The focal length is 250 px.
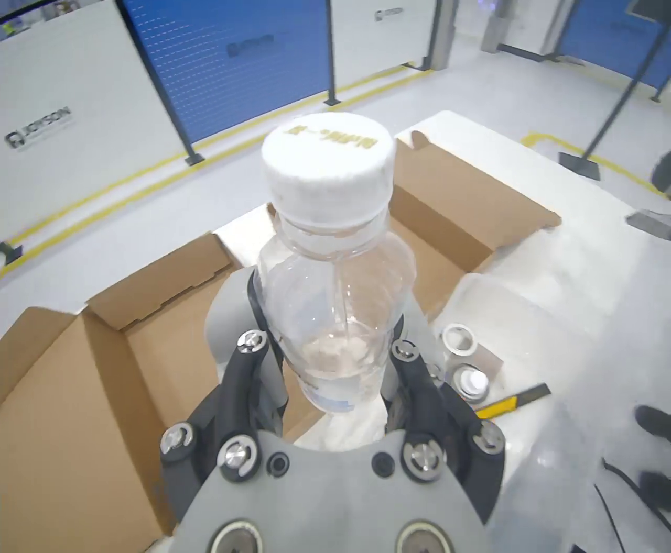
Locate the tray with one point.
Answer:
[524, 314]

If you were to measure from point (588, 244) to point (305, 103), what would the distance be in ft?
8.687

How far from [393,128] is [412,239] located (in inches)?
82.60

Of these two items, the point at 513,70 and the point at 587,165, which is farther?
the point at 513,70

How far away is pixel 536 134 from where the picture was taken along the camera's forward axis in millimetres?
1990

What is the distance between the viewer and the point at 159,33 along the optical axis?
1408 millimetres

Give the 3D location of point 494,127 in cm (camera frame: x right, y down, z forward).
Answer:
(141.0, -136.8, 205.5)

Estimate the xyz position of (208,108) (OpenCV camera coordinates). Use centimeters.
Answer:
(-94.7, -139.5, 188.8)

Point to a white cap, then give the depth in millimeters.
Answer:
(327, 157), 64 millimeters

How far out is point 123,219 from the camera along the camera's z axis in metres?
1.690

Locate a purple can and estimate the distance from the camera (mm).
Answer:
[469,383], 238 mm

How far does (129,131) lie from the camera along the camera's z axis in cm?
166.3

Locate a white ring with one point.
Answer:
(458,340)

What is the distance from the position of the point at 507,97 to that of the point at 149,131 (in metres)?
3.249

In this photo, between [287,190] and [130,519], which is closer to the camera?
[287,190]

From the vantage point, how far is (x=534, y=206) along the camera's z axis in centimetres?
49.8

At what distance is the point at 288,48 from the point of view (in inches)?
75.68

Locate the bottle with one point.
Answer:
(335, 294)

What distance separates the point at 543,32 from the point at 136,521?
4.999 metres

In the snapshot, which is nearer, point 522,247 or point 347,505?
point 347,505

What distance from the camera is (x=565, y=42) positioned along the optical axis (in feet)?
8.804

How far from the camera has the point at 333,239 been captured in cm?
7.5
